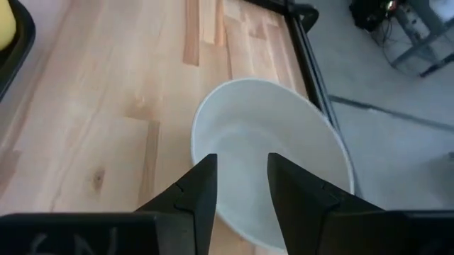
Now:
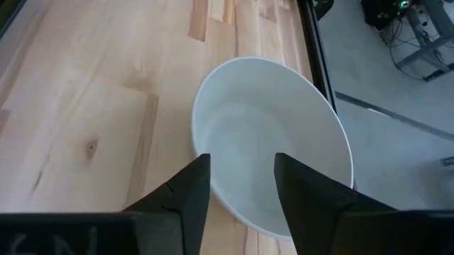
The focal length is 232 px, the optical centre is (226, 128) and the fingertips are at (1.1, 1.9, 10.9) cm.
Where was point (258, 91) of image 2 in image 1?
[254, 110]
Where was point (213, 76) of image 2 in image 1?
[209, 102]
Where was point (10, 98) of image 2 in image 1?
[20, 140]
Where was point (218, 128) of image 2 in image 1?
[219, 147]
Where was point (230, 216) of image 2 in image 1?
[235, 236]
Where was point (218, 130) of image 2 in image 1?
[219, 149]
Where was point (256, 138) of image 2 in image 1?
[255, 155]
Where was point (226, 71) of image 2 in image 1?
[222, 95]
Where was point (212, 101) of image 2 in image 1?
[211, 122]
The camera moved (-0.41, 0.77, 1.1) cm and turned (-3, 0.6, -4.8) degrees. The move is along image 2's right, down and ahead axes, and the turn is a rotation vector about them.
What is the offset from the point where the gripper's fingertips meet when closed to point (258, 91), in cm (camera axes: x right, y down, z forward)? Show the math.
In image 1: (254, 110)
Lens distortion: small
Without the rotation = (254, 110) rotated by (3, -0.6, 4.8) degrees = (254, 100)
Disparity in y = 100 - 91 = 9 px, too small to triangulate
Depth ≈ 26.0 cm
Right of the camera = (x - centre x) · depth / focal length = (258 - 226) · 26.0 / 232 = 3.6 cm
Down from the camera = (y - centre y) · depth / focal length = (91 - 128) · 26.0 / 232 = -4.1 cm
From the fingertips = (right, down, depth) - fingertips = (3.6, -4.1, 26.0) - (1.1, 1.9, 10.9) = (2.5, -6.0, 15.1) cm
Between the fingers? no
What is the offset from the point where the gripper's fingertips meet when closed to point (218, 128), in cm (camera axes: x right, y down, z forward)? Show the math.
In image 1: (219, 147)
Lens distortion: small
Without the rotation = (219, 147) rotated by (3, -0.6, 4.8) degrees = (216, 134)
Disparity in y = 134 - 128 = 6 px, too small to triangulate
Depth ≈ 24.9 cm
Right of the camera = (x - centre x) · depth / focal length = (218 - 226) · 24.9 / 232 = -0.9 cm
Down from the camera = (y - centre y) · depth / focal length = (128 - 128) · 24.9 / 232 = 0.0 cm
From the fingertips = (right, down, depth) - fingertips = (-0.9, 0.0, 24.9) - (1.1, 1.9, 10.9) = (-2.0, -1.9, 14.0) cm
Between the fingers? no
